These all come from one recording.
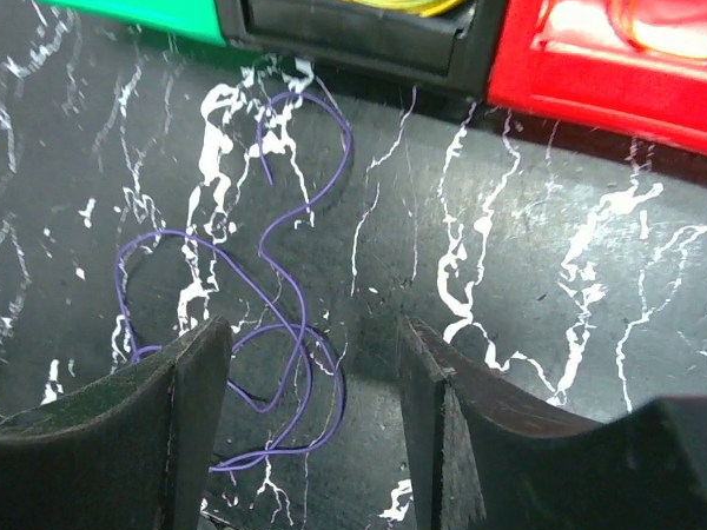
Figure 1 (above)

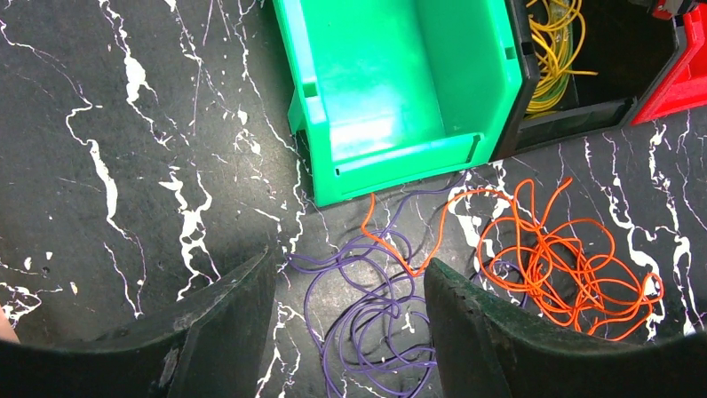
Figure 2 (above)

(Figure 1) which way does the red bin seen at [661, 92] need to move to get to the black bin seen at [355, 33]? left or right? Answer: Left.
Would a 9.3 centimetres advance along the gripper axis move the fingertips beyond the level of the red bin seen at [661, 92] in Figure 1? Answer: Yes.
